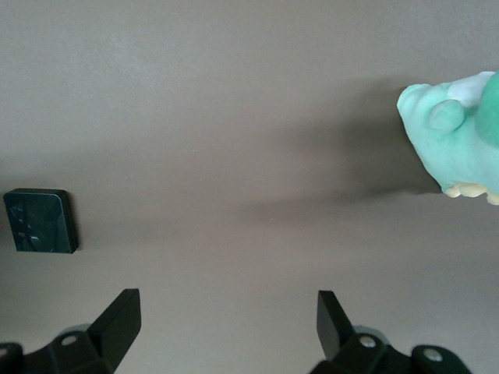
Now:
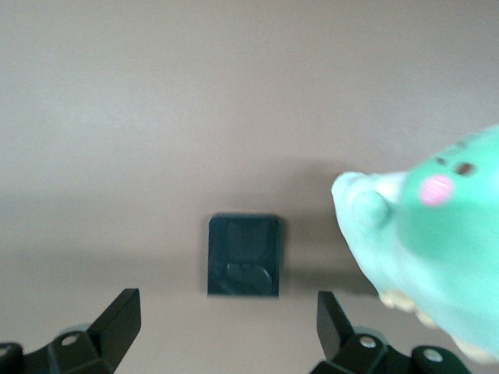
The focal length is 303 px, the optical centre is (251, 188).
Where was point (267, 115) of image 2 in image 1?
[331, 41]
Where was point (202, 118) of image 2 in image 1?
[270, 54]
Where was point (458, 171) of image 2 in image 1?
out of view
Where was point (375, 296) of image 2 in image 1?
[439, 193]
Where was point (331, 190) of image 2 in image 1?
[397, 104]
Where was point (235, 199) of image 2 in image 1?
[309, 125]
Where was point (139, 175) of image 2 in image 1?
[222, 116]
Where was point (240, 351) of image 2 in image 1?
[324, 250]
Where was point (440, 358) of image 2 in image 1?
on the gripper
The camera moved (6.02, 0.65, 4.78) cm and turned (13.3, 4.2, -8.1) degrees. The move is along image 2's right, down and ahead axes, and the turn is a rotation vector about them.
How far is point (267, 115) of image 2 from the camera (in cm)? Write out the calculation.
In image 1: (331, 41)
Lens distortion: small
With the camera's turn undone = (331, 41) rotated by (-13.3, -4.2, 8.1) degrees = (316, 132)
Disparity in x = 316 - 267 = 49 px
Pixels from centre = 316 - 251 = 65 px
Depth = (focal length · move right - pixels from centre · move ahead) / disparity = (303 · 6.02 - 65 · 4.78) / 49 = (1824.06 - 310.7) / 49 = 1513.36 / 49 = 30.9 cm
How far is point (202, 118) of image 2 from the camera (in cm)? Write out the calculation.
In image 1: (270, 54)
Lens distortion: small
With the camera's turn undone = (270, 54) rotated by (-13.3, -4.2, 8.1) degrees = (260, 134)
Disparity in x = 260 - 202 = 58 px
Pixels from centre = 260 - 251 = 9 px
Depth = (focal length · move right - pixels from centre · move ahead) / disparity = (303 · 6.02 - 9 · 4.78) / 58 = (1824.06 - 43.02) / 58 = 1781.04 / 58 = 30.7 cm
